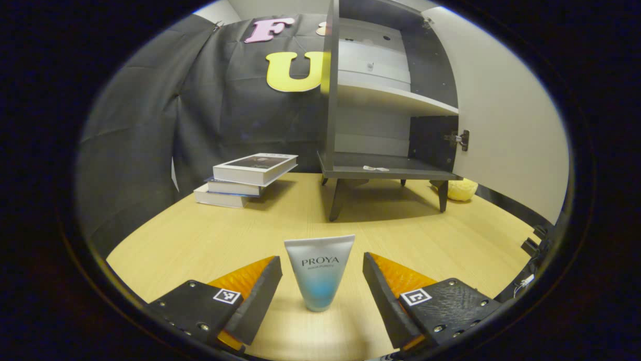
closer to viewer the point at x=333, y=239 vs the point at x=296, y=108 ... The point at x=333, y=239
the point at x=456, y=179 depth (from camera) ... 351 mm
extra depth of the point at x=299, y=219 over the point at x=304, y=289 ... 264 mm
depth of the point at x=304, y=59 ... 666 mm
